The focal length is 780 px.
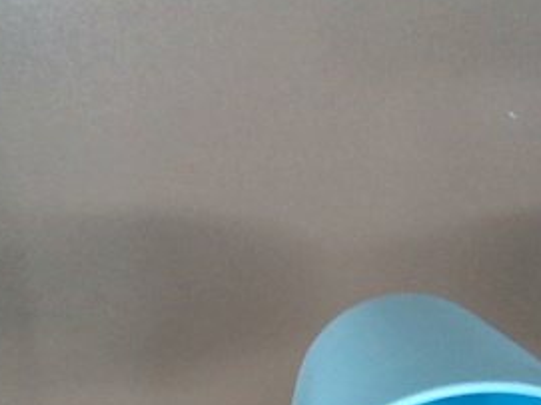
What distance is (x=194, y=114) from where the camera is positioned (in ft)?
0.991

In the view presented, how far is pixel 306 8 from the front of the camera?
28.8 centimetres

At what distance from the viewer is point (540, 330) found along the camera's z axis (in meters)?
0.315

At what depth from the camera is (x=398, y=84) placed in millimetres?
292

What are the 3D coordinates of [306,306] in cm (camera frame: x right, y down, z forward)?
(1.5, 4.3, 32.0)

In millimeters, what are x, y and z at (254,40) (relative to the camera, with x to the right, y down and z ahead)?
(-6, -60, 292)

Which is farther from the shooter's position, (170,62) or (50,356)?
(50,356)

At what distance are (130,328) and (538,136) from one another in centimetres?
18.4

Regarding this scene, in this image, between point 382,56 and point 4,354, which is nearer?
point 382,56

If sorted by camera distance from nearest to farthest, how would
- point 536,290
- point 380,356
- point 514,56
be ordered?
point 380,356, point 514,56, point 536,290

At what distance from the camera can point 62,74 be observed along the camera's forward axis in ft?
0.991

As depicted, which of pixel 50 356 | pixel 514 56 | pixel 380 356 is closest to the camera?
pixel 380 356

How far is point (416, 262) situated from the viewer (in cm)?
31.1

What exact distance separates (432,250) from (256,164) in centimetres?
7.8

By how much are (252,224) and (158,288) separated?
49mm

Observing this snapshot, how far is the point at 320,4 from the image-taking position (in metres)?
0.287

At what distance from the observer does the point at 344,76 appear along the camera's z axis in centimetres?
29.3

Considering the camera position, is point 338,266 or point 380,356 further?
point 338,266

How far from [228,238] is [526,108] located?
127mm

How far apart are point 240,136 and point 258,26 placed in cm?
4.2

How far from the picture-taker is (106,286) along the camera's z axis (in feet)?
1.067

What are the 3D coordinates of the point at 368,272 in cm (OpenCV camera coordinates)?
(4.0, 2.9, 31.4)
